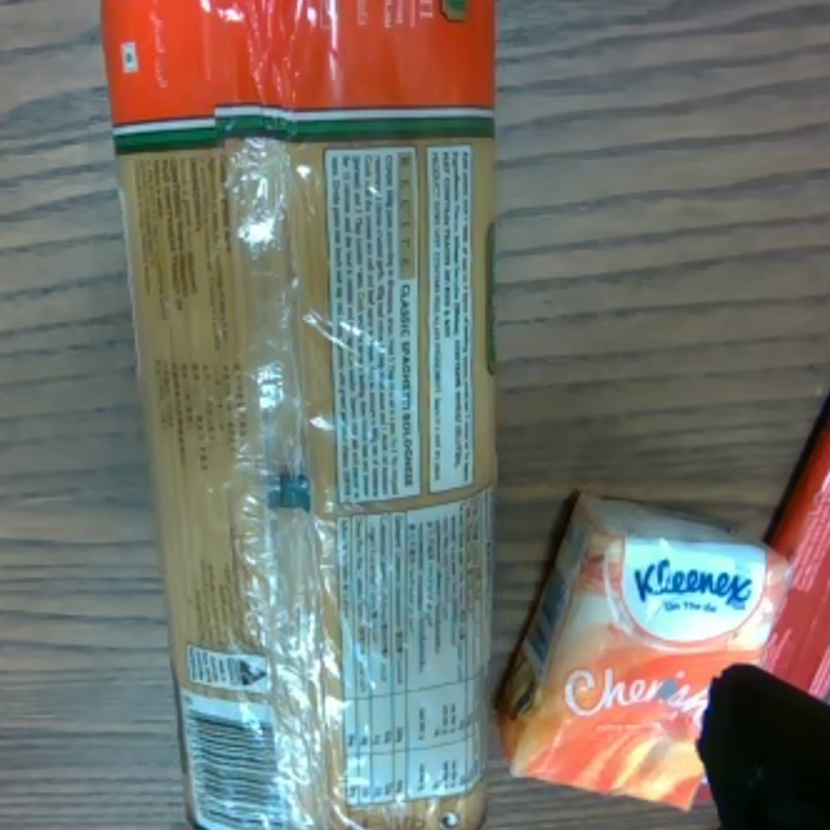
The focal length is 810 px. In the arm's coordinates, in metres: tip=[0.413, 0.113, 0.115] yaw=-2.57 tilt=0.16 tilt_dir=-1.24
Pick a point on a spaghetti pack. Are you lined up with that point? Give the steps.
Spaghetti pack: pixel (316, 411)
Going straight down, the gripper lands at: (307, 463)
Error right in the picture ~ 0.002 m
Error up in the picture ~ 0.012 m
Picture right, in the arm's axes = (cos(yaw), sin(yaw)) = (cos(-2.57), sin(-2.57)) = (-0.841, -0.541)
Picture up, in the arm's axes = (-sin(yaw), cos(yaw)) = (0.541, -0.841)
Move = error right * picture right + error up * picture up = 0.002 * (-0.841, -0.541) + 0.012 * (0.541, -0.841) = (0.005, -0.011) m
New position = tip + move = (0.413, 0.113) + (0.005, -0.011) = (0.418, 0.102) m
Distance to move = sqrt(0.005**2 + (-0.011)**2) = 0.012 m
Lined up (within 0.02 m)? 0.012 < 0.02, so yes
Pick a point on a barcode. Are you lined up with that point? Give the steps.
Barcode: pixel (233, 736)
Going straight down, the gripper lands at: (307, 463)
Error right in the picture ~ -0.018 m
Error up in the picture ~ -0.075 m
Picture right, in the arm's axes = (cos(yaw), sin(yaw)) = (cos(-2.57), sin(-2.57)) = (-0.841, -0.541)
Picture up, in the arm's axes = (-sin(yaw), cos(yaw)) = (0.541, -0.841)
Move = error right * picture right + error up * picture up = -0.018 * (-0.841, -0.541) + (-0.075) * (0.541, -0.841) = (-0.025, 0.073) m
New position = tip + move = (0.413, 0.113) + (-0.025, 0.073) = (0.388, 0.186) m
Distance to move = sqrt((-0.025)**2 + 0.073**2) = 0.077 m
Lined up (within 0.02 m)? 0.077 >= 0.02, so no
